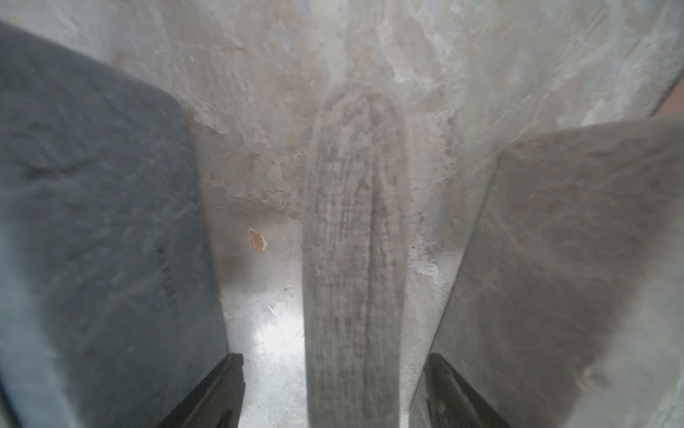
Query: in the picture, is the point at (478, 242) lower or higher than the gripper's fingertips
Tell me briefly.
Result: The point at (478, 242) is higher in the picture.
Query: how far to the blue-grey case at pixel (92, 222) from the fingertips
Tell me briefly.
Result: The separation between the fingertips and the blue-grey case at pixel (92, 222) measures 0.087 metres.
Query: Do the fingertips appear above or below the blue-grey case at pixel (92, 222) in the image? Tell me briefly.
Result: In the image, the fingertips are below the blue-grey case at pixel (92, 222).
